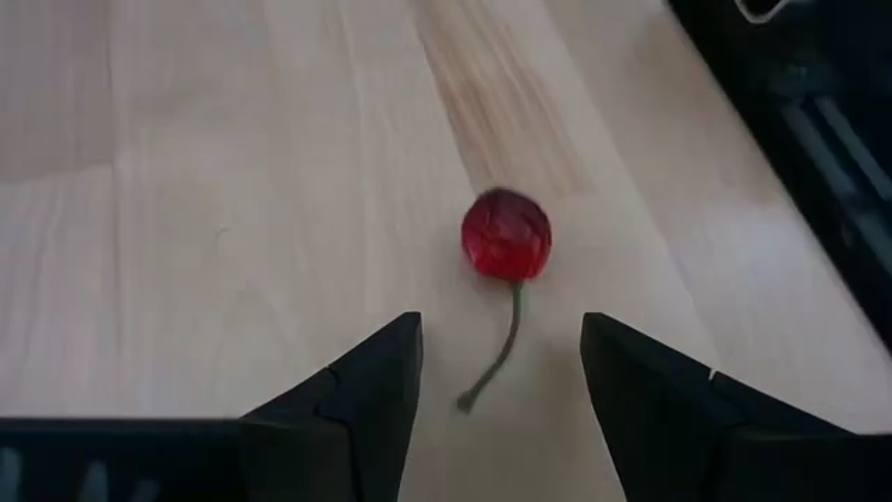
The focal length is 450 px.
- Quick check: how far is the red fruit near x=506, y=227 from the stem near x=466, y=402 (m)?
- 0.044 metres
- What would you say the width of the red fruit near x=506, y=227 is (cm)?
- 2.3 centimetres
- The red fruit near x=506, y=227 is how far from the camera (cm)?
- 11.5 centimetres
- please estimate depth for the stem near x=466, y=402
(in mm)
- 104 millimetres
